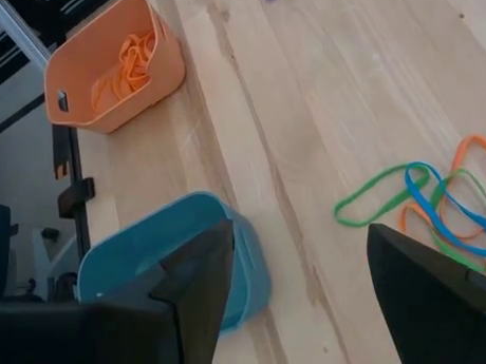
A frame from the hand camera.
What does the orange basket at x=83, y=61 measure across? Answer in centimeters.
Approx. 16.0 cm.
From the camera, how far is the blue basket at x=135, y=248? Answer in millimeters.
Approx. 309 mm.
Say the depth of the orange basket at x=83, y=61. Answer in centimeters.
Approx. 40.4 cm.
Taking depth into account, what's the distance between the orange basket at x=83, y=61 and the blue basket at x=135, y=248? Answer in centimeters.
Approx. 24.5 cm.
